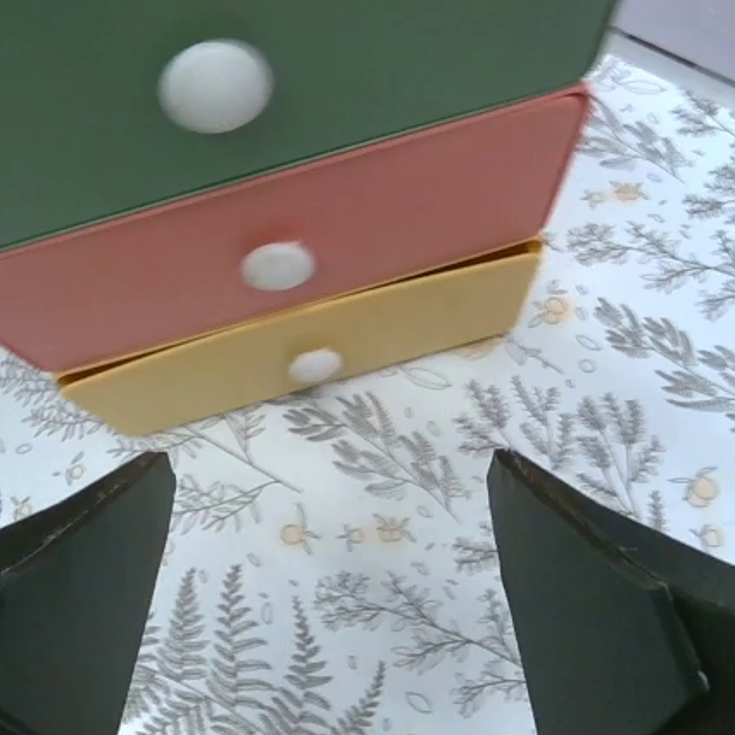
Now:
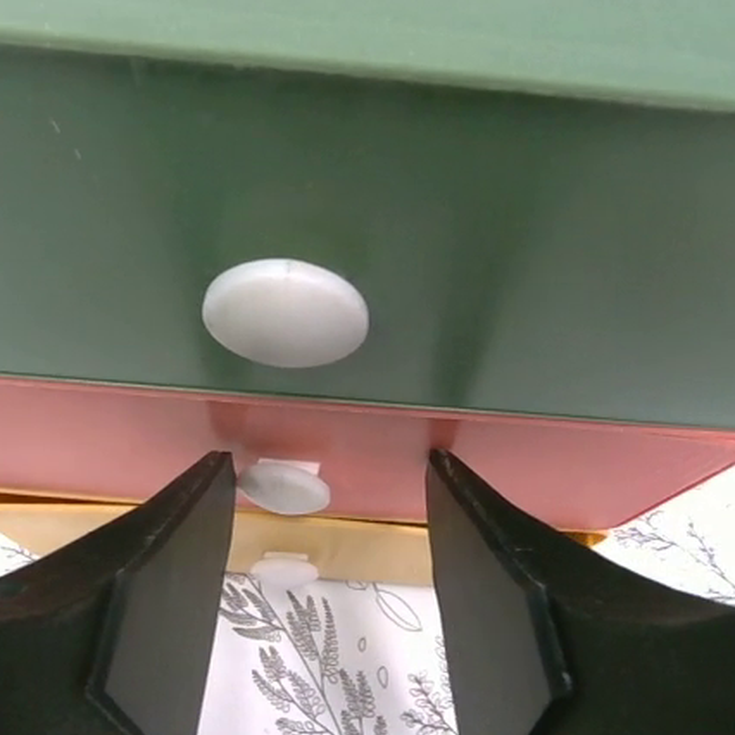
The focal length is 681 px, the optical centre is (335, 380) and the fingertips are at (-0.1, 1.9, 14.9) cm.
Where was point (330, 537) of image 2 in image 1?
[338, 323]
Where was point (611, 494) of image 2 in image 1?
[522, 191]
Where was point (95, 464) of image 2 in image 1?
[137, 310]
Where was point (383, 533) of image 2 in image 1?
[379, 301]
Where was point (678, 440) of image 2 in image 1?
[529, 113]
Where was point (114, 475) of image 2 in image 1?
[154, 317]
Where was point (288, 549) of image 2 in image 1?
[310, 348]
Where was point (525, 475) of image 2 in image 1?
[455, 189]
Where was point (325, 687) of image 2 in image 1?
[392, 452]
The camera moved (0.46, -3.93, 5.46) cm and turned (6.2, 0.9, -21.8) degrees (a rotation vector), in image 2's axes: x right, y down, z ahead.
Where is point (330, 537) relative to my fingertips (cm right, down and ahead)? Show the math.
Match in image 1: (338, 323)
Lens distortion: small
With the camera's turn undone = (338, 323) rotated by (-6.2, -0.9, 21.8) degrees = (335, 398)
Disparity in y = 398 − 537 = -139 px
Pixels from centre = 398 − 380 = 18 px
Depth = (focal length × move down − pixels from centre × move ahead) ÷ disparity = (681 × (-3.93) − 18 × 5.46) ÷ (-139) = (-2676.33 − 98.28) ÷ (-139) = -2774.61 ÷ (-139) = 20.0 cm
Right of the camera = (x − centre x) × depth ÷ focal length = (330 − 335) × 20.0 ÷ 681 = -0.1 cm
Down from the camera = (y − centre y) × depth ÷ focal length = (537 − 380) × 20.0 ÷ 681 = 4.6 cm
Offset = (right, down, depth) − fingertips = (-0.1, 4.6, 20.0) − (-0.1, 1.9, 14.9) = (0.0, 2.7, 5.1) cm
Between the fingers? no
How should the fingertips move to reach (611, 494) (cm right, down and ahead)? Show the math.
Match in image 1: (522, 191)
Lens distortion: small
With the camera's turn undone = (522, 191) rotated by (-6.2, -0.9, 21.8) degrees = (549, 346)
Disparity in y = 346 − 494 = -148 px
Pixels from centre = 346 − 380 = -34 px
Depth = (focal length × move down − pixels from centre × move ahead) ÷ disparity = (681 × (-3.93) − (-34) × 5.46) ÷ (-148) = (-2676.33 − (-185.64)) ÷ (-148) = -2490.69 ÷ (-148) = 16.8 cm
Right of the camera = (x − centre x) × depth ÷ focal length = (611 − 335) × 16.8 ÷ 681 = 6.8 cm
Down from the camera = (y − centre y) × depth ÷ focal length = (494 − 380) × 16.8 ÷ 681 = 2.8 cm
Offset = (right, down, depth) − fingertips = (6.8, 2.8, 16.8) − (-0.1, 1.9, 14.9) = (6.9, 0.9, 1.9) cm
Between the fingers? no
